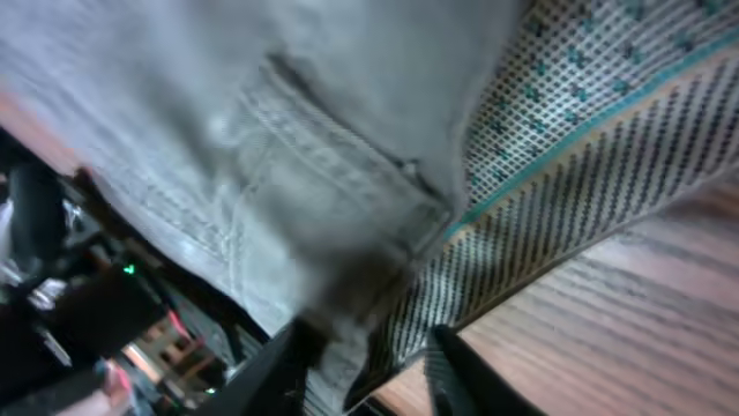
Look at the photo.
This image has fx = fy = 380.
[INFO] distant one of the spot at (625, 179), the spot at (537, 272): The spot at (537, 272).
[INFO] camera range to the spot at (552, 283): 4.3 inches.
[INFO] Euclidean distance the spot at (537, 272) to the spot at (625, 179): 1.3 inches.
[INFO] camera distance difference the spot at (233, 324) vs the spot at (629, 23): 7.6 inches.
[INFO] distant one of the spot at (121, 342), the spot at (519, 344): The spot at (121, 342).
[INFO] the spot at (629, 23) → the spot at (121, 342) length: 13.6 inches.
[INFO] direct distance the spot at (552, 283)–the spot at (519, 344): 1.3 inches.
